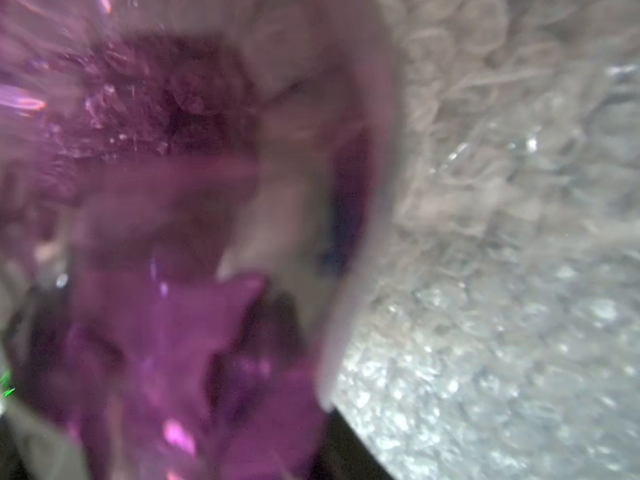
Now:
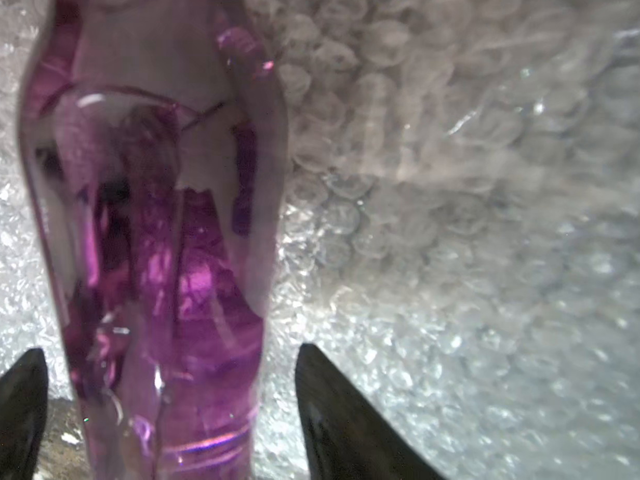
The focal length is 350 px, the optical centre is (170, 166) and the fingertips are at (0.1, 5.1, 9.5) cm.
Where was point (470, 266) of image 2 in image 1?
[465, 308]
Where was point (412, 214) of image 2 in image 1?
[401, 255]
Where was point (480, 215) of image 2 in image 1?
[473, 256]
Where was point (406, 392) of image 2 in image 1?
[402, 435]
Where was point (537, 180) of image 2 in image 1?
[533, 221]
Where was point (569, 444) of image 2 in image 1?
out of view
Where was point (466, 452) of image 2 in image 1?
out of view
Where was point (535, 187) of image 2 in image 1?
[531, 228]
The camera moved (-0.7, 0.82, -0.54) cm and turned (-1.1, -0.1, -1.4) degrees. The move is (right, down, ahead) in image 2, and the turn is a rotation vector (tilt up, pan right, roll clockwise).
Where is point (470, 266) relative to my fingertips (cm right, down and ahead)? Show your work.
Match in image 1: (465, 308)
Lens distortion: small
Corrected for the turn = (465, 308) rotated by (1.1, 0.1, 1.4) degrees = (460, 308)
Shift in y = 308 - 266 = 42 px
Pixels from centre = 308 - 166 = 142 px
Depth = (focal length × move down - pixels from centre × move ahead) / shift = (350 × 0.82 - 142 × (-0.54)) / 42 = (287 - (-76.68)) / 42 = 363.68 / 42 = 8.7 cm
Right of the camera ≈ 7.5 cm
Down from the camera ≈ 2.3 cm
Offset = (right, down, depth) - fingertips = (7.5, 2.3, 8.7) - (0.1, 5.1, 9.5) = (7.4, -2.8, -0.8) cm
Between the fingers? no
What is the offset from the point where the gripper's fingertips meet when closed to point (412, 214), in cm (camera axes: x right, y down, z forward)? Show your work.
Match in image 1: (401, 255)
Lens distortion: small
Corrected for the turn = (401, 255) rotated by (1.1, 0.1, 1.4) degrees = (399, 254)
Shift in y = 254 - 214 = 40 px
Pixels from centre = 254 - 166 = 88 px
Depth = (focal length × move down - pixels from centre × move ahead) / shift = (350 × 0.82 - 88 × (-0.54)) / 40 = (287 - (-47.52)) / 40 = 334.52 / 40 = 8.4 cm
Right of the camera = (x - centre x) × depth / focal length = (412 - 170) × 8.4 / 350 = 5.8 cm
Down from the camera = (y - centre y) × depth / focal length = (214 - 166) × 8.4 / 350 = 1.2 cm
Offset = (right, down, depth) - fingertips = (5.8, 1.2, 8.4) - (0.1, 5.1, 9.5) = (5.7, -3.9, -1.1) cm
Between the fingers? no
